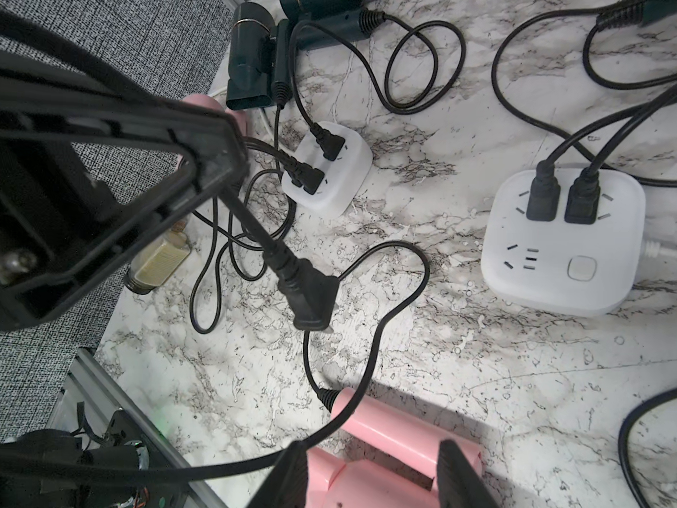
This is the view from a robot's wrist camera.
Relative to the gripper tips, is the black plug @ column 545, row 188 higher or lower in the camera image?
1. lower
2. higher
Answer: 2
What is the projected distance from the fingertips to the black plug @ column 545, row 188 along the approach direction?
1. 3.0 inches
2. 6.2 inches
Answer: 2
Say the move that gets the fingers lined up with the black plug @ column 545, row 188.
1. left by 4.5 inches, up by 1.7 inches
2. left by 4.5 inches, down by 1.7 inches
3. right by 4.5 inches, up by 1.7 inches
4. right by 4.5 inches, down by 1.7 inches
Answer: 3
